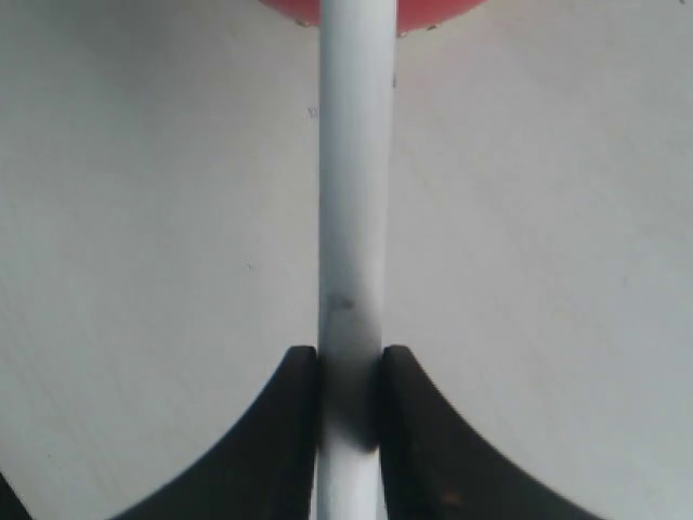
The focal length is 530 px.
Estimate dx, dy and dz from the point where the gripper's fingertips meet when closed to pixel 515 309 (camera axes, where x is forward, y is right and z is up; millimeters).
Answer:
(82, 63, 7)

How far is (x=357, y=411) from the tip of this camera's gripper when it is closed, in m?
0.015

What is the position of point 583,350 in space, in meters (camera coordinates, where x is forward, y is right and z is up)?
(0.201, 0.089, -0.042)

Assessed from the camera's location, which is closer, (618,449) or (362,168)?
(362,168)

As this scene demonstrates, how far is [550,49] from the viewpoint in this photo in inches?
7.89

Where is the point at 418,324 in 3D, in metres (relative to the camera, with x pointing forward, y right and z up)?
(0.205, 0.028, -0.033)

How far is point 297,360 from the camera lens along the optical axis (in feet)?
0.352

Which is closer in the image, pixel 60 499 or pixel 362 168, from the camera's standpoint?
pixel 362 168

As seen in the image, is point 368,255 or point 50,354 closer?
point 368,255

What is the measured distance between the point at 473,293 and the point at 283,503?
15.1 centimetres

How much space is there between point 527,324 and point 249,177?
12.1 cm

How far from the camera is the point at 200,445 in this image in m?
0.212

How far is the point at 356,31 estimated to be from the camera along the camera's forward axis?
9.1cm

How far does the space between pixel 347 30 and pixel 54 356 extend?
0.190m

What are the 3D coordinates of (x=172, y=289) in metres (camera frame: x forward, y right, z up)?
(0.213, -0.068, -0.020)

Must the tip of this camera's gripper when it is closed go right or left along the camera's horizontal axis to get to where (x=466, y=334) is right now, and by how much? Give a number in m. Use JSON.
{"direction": "right", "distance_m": 0.045}

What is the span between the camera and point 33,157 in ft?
0.710

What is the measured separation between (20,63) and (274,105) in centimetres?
10.5

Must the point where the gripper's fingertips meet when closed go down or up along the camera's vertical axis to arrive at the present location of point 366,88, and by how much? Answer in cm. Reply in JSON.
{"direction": "up", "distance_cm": 6.0}

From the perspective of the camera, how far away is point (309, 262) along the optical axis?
208 mm

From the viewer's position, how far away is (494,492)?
0.216ft

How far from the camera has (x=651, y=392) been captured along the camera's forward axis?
19.9 cm

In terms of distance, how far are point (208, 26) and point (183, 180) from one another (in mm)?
61

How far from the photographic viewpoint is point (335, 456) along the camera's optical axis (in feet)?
0.350

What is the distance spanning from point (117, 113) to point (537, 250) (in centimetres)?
17.2
